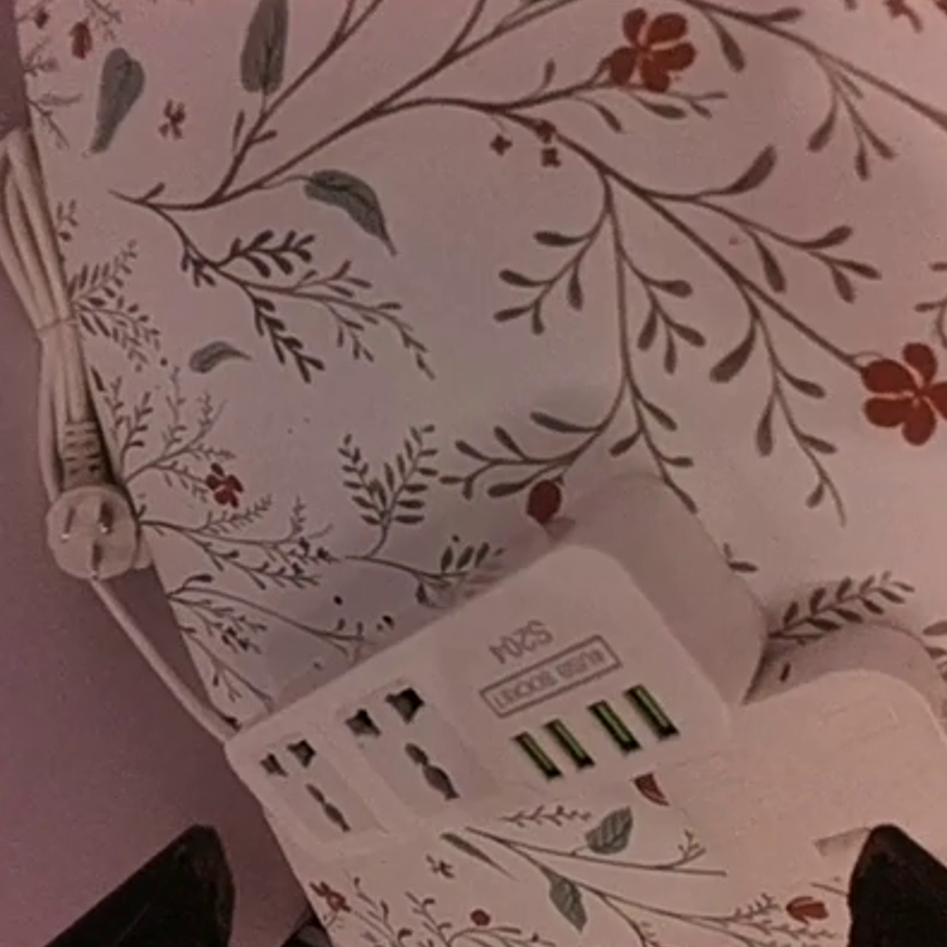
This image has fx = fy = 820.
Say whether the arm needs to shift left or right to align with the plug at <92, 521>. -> left
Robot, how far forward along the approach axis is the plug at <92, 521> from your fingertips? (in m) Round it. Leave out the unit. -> 0.16
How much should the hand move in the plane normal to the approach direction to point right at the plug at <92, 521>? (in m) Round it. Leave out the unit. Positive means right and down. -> -0.16, 0.04
